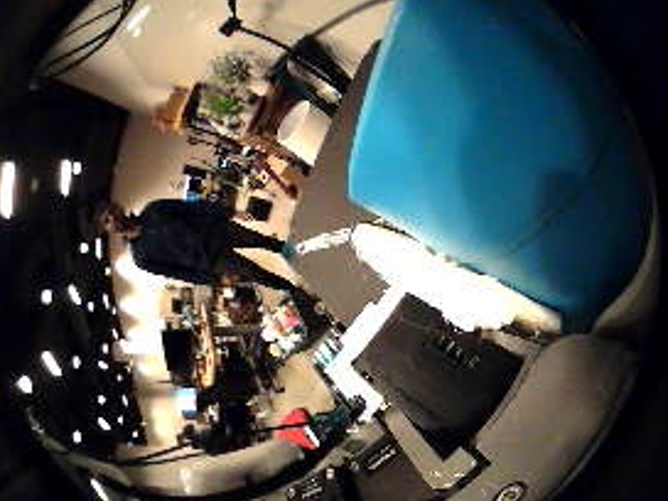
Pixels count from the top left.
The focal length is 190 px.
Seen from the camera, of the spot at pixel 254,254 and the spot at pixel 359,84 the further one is the spot at pixel 254,254.
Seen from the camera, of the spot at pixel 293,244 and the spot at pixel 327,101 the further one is the spot at pixel 327,101.
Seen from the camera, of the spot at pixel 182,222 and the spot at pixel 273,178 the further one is the spot at pixel 273,178.
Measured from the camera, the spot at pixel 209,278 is 119.7 centimeters away.
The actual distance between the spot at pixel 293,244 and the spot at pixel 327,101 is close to 118.0 centimeters.
